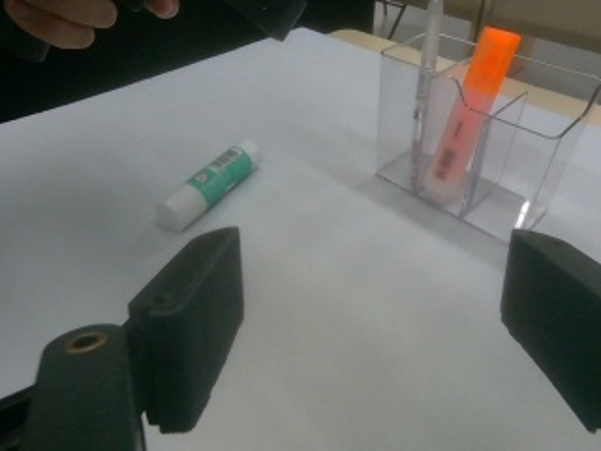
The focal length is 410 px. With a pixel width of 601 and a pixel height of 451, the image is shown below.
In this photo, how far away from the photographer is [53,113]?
0.453 meters

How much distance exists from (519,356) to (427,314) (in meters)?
0.054

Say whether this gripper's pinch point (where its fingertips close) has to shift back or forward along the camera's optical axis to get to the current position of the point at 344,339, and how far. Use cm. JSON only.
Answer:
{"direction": "forward", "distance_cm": 11.9}

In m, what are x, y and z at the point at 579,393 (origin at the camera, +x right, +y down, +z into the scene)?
(0.051, 0.031, 0.071)

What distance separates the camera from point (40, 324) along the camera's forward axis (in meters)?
0.256

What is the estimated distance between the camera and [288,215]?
31.1 cm

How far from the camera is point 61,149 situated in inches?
15.73

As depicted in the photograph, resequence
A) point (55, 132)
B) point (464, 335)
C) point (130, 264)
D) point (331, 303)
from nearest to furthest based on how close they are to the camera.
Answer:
point (464, 335) < point (331, 303) < point (130, 264) < point (55, 132)

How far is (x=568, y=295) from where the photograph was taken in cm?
7.3

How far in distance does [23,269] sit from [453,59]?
0.334 m

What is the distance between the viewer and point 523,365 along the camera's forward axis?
0.209m

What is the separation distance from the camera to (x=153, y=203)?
13.04 inches

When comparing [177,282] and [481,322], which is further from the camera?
[481,322]

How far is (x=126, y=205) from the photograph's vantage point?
332mm

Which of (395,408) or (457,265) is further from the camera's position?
(457,265)

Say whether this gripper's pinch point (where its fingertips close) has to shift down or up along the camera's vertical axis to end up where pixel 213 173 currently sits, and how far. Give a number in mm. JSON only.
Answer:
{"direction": "up", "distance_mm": 45}

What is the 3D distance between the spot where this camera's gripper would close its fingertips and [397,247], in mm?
174

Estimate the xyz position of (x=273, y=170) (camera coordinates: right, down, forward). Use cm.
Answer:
(-2.3, -4.8, 35.4)

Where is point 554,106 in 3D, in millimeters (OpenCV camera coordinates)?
(165, -78, 251)

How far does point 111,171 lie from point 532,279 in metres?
0.359

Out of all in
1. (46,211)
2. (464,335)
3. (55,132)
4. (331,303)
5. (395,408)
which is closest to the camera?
(395,408)

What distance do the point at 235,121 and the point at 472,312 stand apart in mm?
294

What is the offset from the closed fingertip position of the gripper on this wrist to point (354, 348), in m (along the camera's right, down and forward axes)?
(0.011, 0.062, 0.114)

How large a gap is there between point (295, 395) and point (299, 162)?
207 mm

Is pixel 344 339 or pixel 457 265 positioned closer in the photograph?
pixel 344 339

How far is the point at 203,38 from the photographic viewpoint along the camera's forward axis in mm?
659

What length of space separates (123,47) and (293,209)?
0.442 metres
